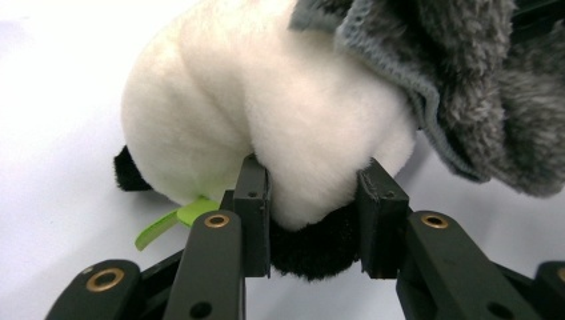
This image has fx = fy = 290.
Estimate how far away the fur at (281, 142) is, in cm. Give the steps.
Physical span ≈ 8.2 cm
Edges: (153, 38), (352, 199)
Apparent span = √((352 − 153)² + (199 − 38)²) = 256 px
Depth = focal length × physical span ÷ apparent span = 290 × 8.2 ÷ 256 = 9.3 cm
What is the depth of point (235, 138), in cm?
9.8
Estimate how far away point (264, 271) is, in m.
0.080
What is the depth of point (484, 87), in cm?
9.9
